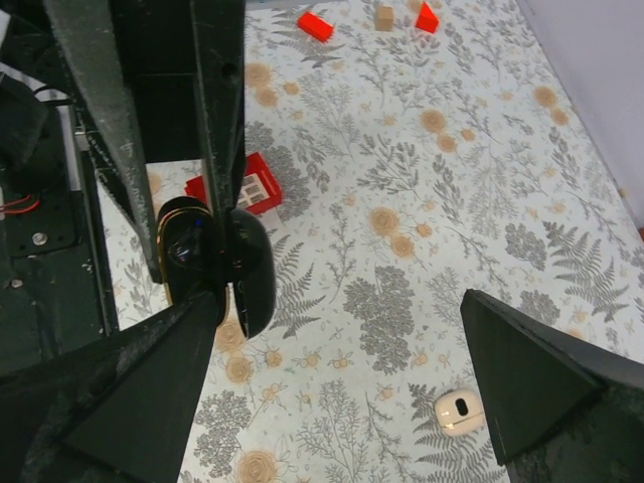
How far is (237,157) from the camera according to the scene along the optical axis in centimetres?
21.4

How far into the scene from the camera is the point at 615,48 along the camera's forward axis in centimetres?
59.7

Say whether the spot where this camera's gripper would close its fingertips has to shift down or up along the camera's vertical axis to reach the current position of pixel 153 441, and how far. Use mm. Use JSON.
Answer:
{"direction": "down", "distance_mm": 27}

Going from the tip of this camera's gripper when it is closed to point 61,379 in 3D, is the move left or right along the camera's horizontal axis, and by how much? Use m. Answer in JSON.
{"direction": "left", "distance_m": 0.051}

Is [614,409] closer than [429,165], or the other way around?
[614,409]

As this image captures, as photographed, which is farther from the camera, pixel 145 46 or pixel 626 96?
pixel 626 96

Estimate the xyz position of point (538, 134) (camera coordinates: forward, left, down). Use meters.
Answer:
(0.646, -0.330, -0.163)

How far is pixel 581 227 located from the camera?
59.9cm

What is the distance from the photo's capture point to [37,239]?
1.648 ft

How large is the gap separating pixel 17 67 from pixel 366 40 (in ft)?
1.657

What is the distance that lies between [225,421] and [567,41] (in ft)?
2.419

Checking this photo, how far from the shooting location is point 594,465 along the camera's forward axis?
7.0 cm

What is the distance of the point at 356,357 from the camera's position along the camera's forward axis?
19.91 inches

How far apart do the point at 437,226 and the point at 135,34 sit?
0.459 m

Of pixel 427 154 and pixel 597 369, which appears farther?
pixel 427 154

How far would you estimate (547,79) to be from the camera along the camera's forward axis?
2.252 ft

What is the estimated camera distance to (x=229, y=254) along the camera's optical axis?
16.1cm

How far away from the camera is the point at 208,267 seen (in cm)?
15.9

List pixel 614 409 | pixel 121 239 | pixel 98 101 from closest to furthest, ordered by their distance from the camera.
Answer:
pixel 614 409 < pixel 98 101 < pixel 121 239

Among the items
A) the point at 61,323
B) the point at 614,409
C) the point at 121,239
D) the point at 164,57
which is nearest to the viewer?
the point at 614,409

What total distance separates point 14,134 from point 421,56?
1.779 ft

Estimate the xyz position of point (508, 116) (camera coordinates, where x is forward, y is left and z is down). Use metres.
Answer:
(0.652, -0.285, -0.191)

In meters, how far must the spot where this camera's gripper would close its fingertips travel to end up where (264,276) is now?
0.031

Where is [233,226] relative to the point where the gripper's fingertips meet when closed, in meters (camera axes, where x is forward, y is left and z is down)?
(0.012, 0.038, -0.025)

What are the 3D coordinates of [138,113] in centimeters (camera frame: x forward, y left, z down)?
(20.7, 8.5, -6.0)

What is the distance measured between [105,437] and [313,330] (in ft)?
1.429

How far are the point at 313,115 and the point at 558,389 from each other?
57.2cm
